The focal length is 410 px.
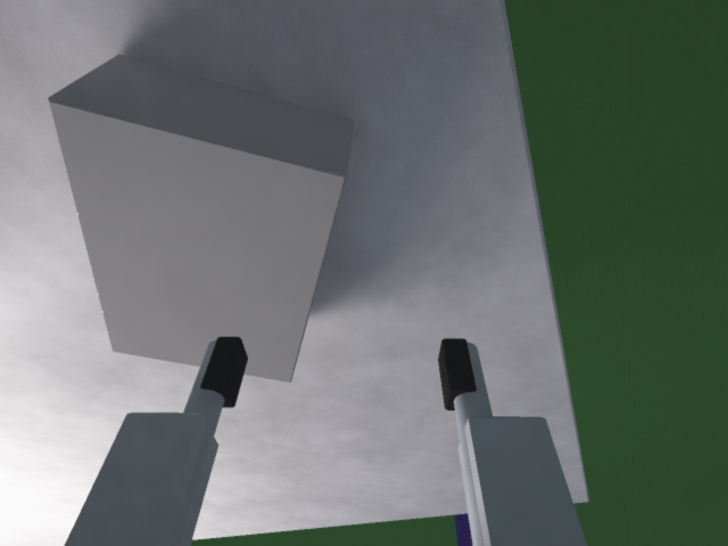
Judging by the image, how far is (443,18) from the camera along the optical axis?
15.8 cm

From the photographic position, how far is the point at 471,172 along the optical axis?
201mm

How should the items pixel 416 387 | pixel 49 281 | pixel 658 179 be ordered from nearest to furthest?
pixel 49 281, pixel 416 387, pixel 658 179

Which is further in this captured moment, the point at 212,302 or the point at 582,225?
the point at 582,225

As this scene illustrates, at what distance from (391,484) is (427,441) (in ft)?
0.373

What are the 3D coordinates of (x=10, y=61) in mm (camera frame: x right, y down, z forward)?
(-150, -89, 174)

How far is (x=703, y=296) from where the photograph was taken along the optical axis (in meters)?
1.114

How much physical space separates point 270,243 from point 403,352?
16.4cm

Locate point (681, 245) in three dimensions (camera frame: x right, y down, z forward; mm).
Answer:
(773, -68, 999)

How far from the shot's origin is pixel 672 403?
1483 mm

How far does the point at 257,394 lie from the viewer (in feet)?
1.149

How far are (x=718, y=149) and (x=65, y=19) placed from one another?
3.549 ft

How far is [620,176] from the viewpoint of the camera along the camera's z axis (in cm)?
88.1

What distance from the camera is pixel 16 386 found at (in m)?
0.356

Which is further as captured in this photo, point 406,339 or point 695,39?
point 695,39

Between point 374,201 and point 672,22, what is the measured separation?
2.597 feet

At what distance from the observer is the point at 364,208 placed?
218mm

